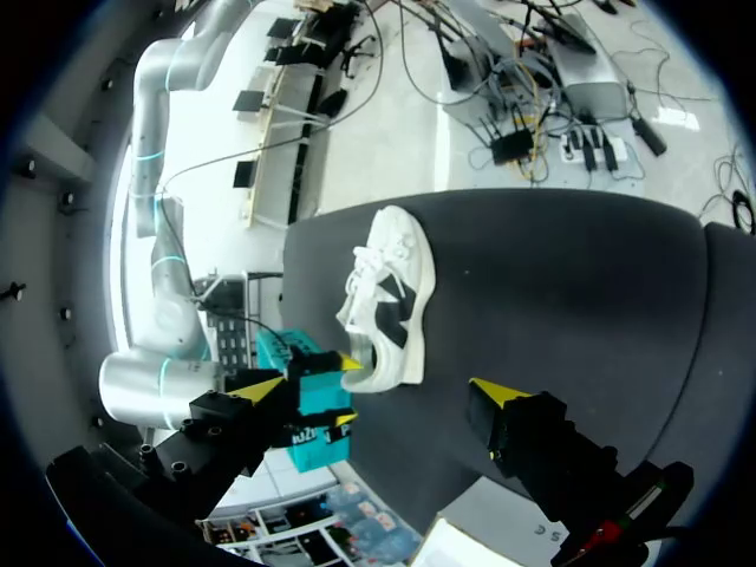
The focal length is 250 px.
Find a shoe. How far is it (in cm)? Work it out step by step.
Location: (392, 278)
Edges: (373, 391), (398, 207)
Size in the image = √((398 − 373)² + (391 − 207)²) = 186 px
Actual size ≈ 27.7 cm
Distance from the camera = focal length × actual size / size in the image = 250 × 27.7 / 186 = 37.2 cm
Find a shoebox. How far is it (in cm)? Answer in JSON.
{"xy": [321, 392], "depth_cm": 51.8}
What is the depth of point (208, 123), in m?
2.138
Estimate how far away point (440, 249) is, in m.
0.355
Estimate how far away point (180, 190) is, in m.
2.167
